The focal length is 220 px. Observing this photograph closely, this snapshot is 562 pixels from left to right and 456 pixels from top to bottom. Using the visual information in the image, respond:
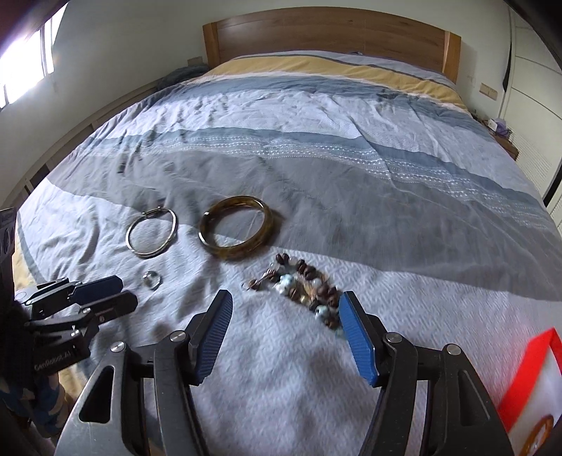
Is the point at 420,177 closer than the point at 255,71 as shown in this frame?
Yes

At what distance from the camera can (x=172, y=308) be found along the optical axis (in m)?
0.157

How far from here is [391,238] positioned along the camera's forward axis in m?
0.183

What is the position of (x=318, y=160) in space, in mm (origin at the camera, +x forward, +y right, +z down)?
(274, 43, -105)

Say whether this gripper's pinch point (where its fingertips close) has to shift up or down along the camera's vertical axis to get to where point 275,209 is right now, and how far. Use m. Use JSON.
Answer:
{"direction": "up", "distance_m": 0.066}

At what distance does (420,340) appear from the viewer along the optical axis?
12.2 cm

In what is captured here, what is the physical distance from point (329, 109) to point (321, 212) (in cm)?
36.9

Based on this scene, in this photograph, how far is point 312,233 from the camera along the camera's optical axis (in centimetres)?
19.4

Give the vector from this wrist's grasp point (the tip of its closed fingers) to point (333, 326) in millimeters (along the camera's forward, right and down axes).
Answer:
(11, 32, 25)

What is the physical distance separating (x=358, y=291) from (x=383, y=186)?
0.142 meters

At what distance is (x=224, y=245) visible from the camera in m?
0.194

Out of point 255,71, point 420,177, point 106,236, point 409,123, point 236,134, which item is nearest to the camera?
point 106,236

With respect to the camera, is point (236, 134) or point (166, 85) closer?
point (236, 134)

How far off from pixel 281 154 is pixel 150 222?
0.650 feet

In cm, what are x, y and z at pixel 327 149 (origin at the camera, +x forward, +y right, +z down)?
(29.8, 6.1, -13.2)

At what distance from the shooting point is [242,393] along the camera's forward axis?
0.114m

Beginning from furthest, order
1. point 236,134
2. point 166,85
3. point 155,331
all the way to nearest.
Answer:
point 166,85
point 236,134
point 155,331

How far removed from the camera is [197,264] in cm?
18.4

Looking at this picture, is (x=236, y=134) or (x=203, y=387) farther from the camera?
(x=236, y=134)

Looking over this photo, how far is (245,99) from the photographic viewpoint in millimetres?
537

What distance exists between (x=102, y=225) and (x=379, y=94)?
819 millimetres

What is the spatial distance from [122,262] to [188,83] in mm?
1285

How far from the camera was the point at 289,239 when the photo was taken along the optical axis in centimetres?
19.2

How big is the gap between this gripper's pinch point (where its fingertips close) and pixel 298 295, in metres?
0.029

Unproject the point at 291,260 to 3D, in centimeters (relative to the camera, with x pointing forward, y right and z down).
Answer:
(17.6, 0.4, 1.7)

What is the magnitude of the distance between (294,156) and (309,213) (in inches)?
4.68

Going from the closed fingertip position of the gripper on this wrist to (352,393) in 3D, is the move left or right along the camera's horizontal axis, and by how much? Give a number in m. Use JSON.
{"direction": "right", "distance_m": 0.041}
